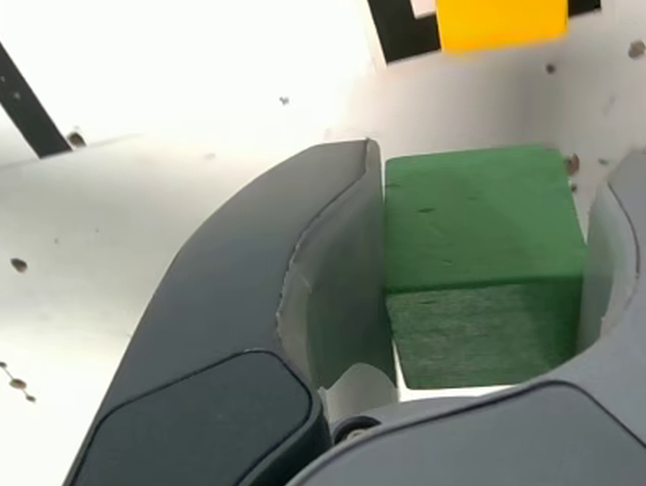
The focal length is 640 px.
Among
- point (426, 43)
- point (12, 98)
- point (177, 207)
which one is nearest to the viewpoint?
point (426, 43)

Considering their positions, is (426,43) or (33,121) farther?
(33,121)

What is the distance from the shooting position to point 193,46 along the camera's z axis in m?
0.29

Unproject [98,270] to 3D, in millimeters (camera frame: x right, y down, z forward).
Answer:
(-133, 16, 391)

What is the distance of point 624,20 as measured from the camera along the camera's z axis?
0.26 m

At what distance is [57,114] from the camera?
325mm

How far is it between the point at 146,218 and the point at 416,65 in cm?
17.3

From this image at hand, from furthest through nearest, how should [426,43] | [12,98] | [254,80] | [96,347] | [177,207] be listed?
[96,347]
[177,207]
[12,98]
[254,80]
[426,43]

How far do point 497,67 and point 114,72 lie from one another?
18.1 cm

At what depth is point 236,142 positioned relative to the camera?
32.4cm

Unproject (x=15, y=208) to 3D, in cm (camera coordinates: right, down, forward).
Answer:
(-17.0, -1.9, 36.6)

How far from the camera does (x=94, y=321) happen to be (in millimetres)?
420

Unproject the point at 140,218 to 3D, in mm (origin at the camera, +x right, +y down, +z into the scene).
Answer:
(-101, -14, 363)

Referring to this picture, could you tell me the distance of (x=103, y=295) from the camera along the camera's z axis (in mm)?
404

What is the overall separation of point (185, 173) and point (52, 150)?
69mm

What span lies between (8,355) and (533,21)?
40.6 centimetres

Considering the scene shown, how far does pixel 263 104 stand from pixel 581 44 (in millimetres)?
151

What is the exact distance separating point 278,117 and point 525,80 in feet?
0.39

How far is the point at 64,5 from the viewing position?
0.29 metres

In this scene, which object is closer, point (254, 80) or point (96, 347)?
point (254, 80)

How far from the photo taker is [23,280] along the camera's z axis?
0.40m

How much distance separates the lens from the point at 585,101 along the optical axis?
28.9cm
